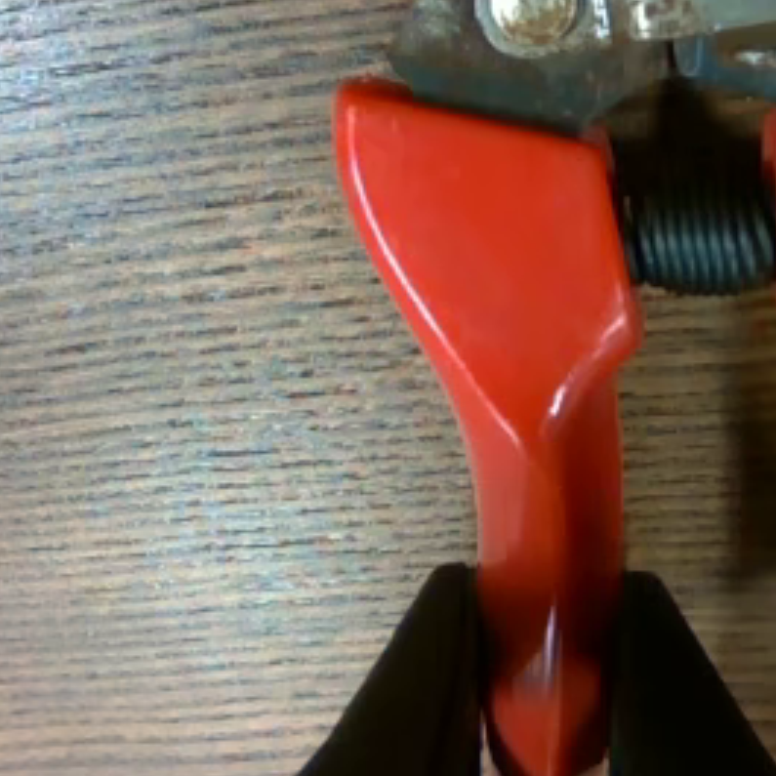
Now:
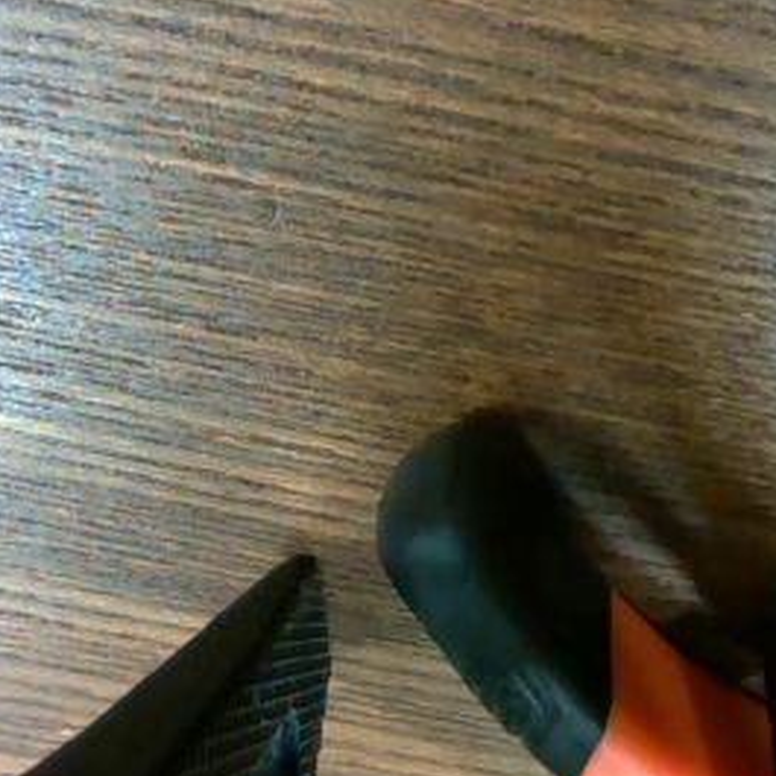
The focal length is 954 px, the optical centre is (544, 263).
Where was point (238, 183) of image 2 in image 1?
out of view
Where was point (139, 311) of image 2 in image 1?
out of view
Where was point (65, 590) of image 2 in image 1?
out of view
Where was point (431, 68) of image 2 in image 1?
out of view
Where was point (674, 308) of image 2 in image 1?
out of view
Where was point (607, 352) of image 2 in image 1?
out of view
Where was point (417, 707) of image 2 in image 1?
out of view
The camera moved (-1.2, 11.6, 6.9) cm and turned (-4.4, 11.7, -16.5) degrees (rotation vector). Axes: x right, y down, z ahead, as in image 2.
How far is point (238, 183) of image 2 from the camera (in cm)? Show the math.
Same point in image 1: out of view, so can't triangulate
Estimated depth ≈ 7.5 cm
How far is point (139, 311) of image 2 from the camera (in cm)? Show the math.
Same point in image 1: out of view, so can't triangulate
Estimated depth ≈ 8.1 cm
